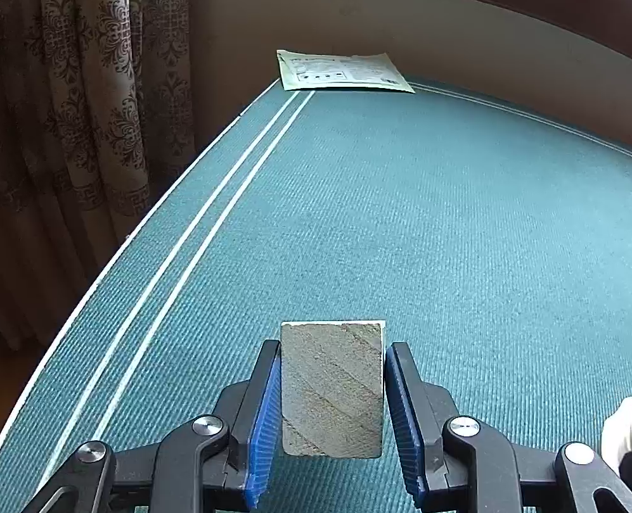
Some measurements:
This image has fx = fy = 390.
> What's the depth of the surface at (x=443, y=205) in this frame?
About 26 centimeters.
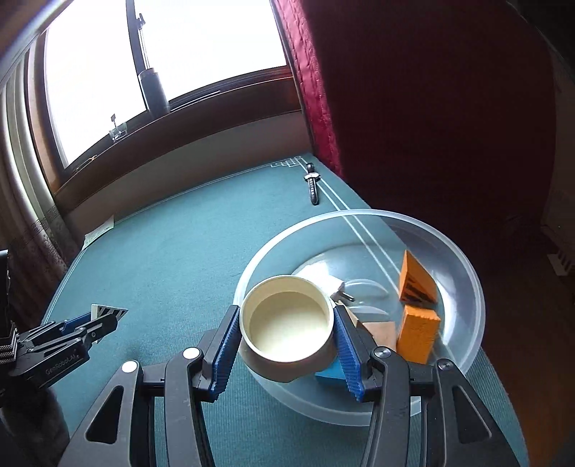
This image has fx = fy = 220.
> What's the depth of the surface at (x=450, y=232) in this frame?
About 54 centimeters.
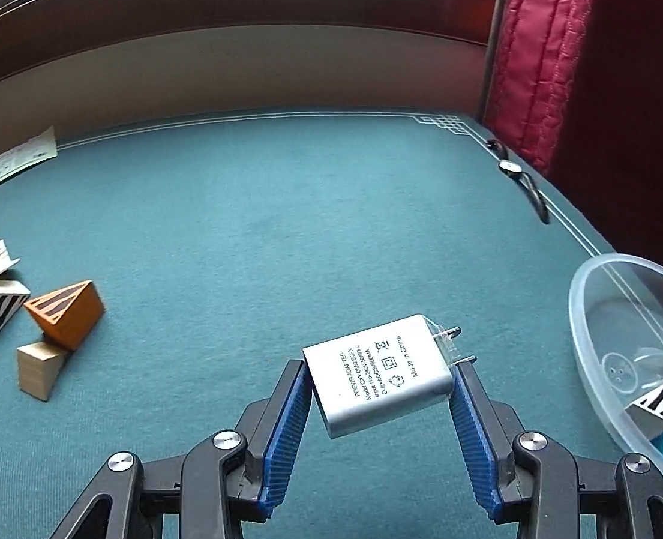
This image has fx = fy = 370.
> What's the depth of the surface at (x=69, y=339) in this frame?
About 19 centimeters.
